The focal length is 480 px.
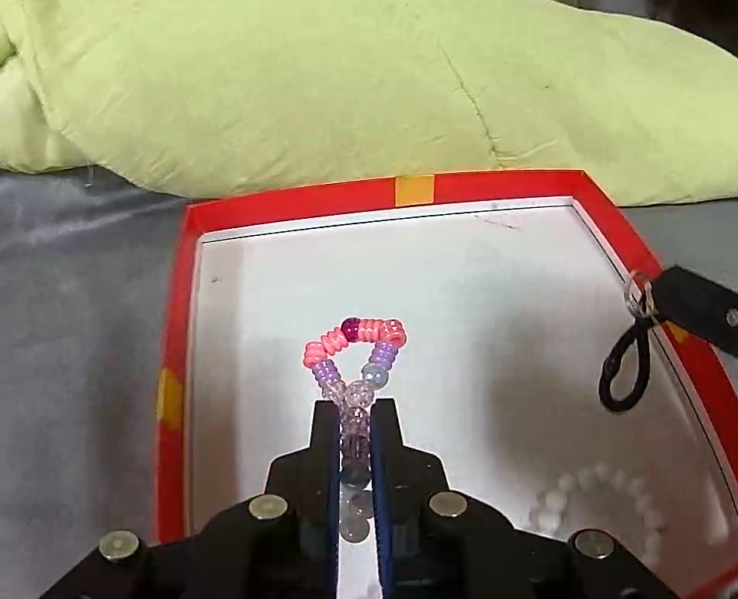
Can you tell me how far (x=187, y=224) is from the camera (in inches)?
10.23

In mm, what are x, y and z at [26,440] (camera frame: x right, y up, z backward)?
(-179, -76, -196)

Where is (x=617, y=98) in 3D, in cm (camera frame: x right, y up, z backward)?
(17.7, 14.0, -28.1)

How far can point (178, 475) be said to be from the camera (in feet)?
0.600

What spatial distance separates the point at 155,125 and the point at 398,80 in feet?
0.476

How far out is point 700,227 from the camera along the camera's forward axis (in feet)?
1.029

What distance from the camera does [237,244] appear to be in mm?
282

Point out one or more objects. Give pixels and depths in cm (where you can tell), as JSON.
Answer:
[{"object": "pink-purple beaded bracelet", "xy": [359, 356]}, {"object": "red box", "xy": [179, 303], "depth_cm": 23.2}]

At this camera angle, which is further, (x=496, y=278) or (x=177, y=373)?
(x=496, y=278)

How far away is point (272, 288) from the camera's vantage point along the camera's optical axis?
26.1cm

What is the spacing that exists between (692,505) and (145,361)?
28.8cm

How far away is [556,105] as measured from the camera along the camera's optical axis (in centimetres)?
28.0

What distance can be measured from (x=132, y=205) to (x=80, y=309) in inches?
4.13

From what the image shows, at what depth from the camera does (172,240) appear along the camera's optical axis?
0.977ft

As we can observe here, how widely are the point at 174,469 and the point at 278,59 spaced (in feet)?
0.718

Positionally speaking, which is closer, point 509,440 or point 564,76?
point 509,440

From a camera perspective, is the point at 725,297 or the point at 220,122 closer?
the point at 725,297

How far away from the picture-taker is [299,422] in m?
0.210
